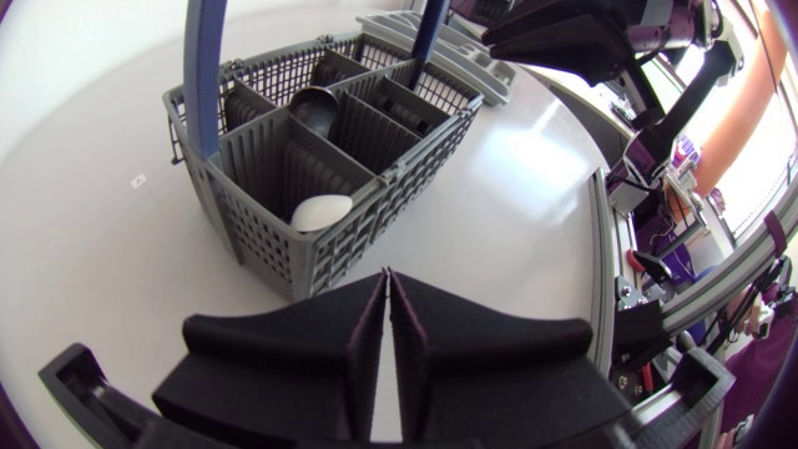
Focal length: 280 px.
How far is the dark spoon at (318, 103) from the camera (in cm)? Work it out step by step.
Physical span ≈ 2.4 cm
Edges: (305, 124), (327, 90)
Span in the image = √((327 - 305)² + (124 - 90)²) = 40 px
Depth = focal length · physical span / span in the image = 280 · 2.4 / 40 = 16.8 cm
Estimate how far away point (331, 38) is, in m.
0.230
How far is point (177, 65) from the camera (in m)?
0.351
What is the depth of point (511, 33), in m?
0.148
